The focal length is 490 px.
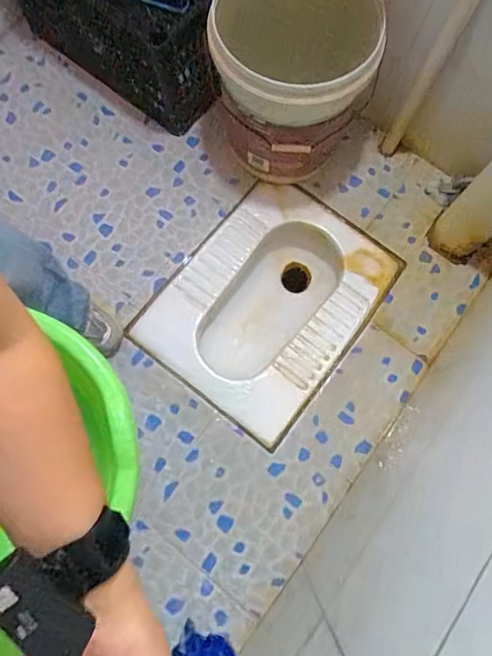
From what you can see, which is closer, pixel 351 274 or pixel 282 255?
pixel 351 274

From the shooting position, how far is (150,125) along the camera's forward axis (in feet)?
3.83

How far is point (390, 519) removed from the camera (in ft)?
3.14

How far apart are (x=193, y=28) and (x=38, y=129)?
0.49 m

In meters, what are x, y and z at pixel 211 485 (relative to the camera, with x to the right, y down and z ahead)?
(-0.067, 0.309, 1.004)

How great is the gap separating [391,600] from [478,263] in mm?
698

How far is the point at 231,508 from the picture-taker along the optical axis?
0.99 m

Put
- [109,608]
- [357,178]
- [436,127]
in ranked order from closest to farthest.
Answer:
[109,608]
[436,127]
[357,178]

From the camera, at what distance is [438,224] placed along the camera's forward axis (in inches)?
42.92

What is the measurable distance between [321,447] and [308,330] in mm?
245

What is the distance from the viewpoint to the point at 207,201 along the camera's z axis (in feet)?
3.74

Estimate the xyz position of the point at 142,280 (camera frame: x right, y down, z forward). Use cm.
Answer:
(-22.9, -10.8, 109.7)

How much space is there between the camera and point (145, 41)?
1030mm

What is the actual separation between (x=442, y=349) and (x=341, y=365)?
0.22 m

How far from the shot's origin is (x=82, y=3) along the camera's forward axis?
100.7 centimetres

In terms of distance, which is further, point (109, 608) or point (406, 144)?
point (406, 144)

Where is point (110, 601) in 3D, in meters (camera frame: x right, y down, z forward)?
(-0.089, 0.180, 0.345)

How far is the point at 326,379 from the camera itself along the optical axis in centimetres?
105.6

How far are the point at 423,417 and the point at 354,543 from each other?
0.28m

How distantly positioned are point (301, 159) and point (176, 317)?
1.423 feet

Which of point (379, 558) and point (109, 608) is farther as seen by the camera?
point (379, 558)

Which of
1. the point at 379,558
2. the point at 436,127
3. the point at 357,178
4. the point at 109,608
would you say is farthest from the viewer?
the point at 357,178

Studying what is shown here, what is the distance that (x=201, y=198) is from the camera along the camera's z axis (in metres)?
1.14
